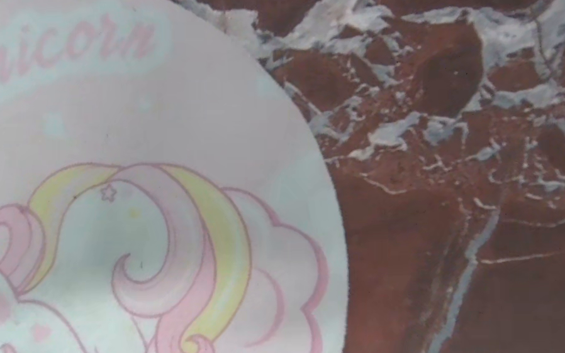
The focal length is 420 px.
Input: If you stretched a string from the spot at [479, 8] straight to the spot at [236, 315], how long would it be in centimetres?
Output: Roughly 12.1 cm.
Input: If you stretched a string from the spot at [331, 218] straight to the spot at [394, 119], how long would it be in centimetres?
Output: Roughly 3.6 cm.
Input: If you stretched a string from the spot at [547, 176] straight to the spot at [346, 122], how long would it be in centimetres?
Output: Roughly 6.4 cm.
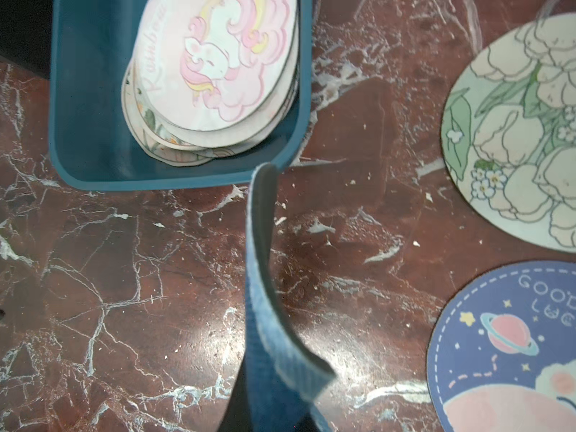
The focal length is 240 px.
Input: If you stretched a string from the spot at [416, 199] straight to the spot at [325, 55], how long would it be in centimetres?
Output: Roughly 15.9 cm.
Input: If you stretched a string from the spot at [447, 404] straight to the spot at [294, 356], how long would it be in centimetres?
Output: Roughly 23.8 cm.
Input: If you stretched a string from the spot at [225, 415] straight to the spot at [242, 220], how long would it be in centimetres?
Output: Roughly 19.9 cm.
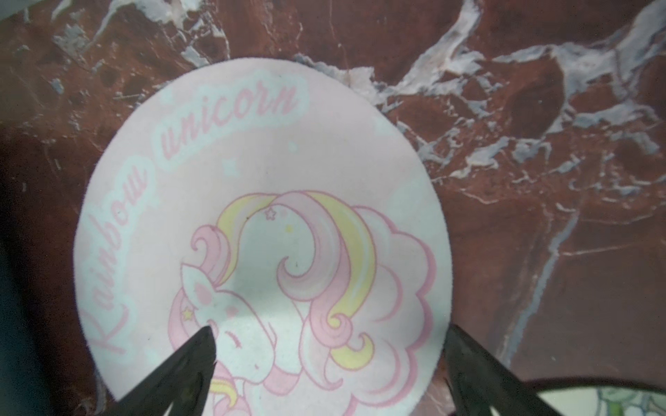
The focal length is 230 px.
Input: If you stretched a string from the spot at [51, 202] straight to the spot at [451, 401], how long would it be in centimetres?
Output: Roughly 21.5 cm.
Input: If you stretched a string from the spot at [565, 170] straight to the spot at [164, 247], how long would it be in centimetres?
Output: Roughly 17.6 cm.
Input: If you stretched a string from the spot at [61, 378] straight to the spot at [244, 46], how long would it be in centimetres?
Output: Roughly 18.7 cm.
